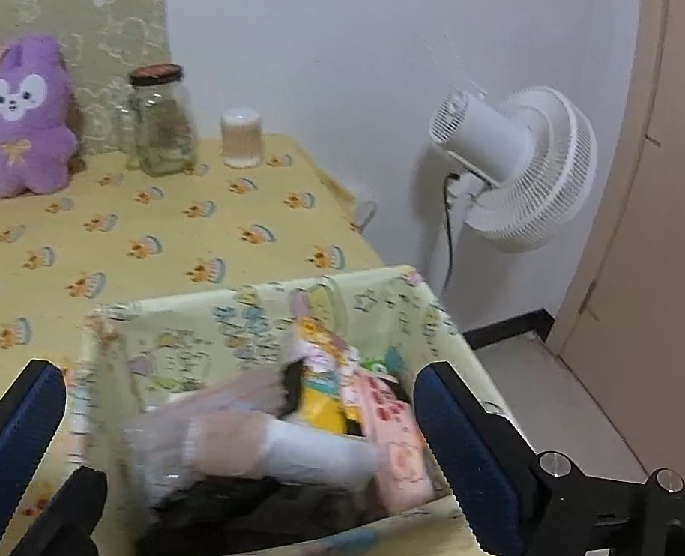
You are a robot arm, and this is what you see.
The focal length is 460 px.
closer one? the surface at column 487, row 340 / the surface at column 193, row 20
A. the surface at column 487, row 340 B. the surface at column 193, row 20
B
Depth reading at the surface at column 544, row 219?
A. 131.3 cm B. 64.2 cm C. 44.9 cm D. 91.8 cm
B
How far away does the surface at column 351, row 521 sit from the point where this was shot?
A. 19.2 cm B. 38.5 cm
A
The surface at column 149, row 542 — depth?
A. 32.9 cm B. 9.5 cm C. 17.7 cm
C
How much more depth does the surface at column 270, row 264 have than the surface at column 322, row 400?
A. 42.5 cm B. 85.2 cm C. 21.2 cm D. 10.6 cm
C
